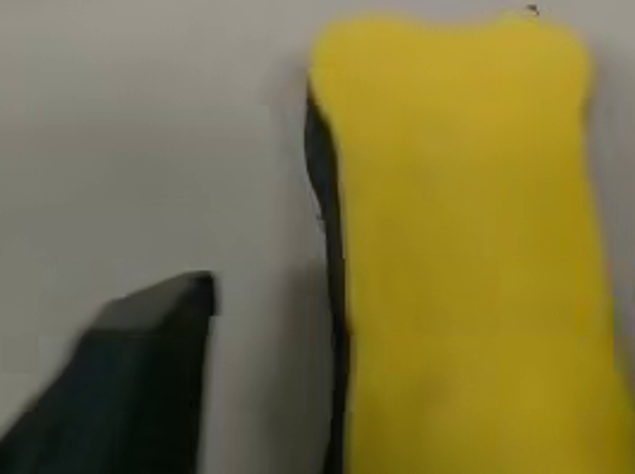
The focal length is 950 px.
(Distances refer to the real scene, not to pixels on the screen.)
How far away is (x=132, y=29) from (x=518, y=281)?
0.219 feet

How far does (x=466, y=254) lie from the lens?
0.112 metres

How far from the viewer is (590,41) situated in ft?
0.462

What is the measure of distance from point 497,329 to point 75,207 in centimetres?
6.0

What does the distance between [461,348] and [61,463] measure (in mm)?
52

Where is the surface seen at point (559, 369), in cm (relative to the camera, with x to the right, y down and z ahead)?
(2.7, 1.5, 10.6)

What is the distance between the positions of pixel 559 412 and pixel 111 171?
68mm

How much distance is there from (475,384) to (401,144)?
3.1 cm

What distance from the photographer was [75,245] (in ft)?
0.421

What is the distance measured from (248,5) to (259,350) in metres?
0.051

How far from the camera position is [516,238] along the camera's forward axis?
11.3 centimetres

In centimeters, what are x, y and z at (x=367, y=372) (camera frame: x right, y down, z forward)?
(0.6, 1.5, 10.4)

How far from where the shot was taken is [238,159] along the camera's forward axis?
13.3 centimetres

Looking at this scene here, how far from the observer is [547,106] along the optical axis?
0.394ft

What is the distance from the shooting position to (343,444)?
0.335ft

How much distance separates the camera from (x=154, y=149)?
133 millimetres

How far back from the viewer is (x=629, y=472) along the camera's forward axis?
10.3cm

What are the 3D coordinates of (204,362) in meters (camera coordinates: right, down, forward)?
(-0.011, 0.013, 0.096)
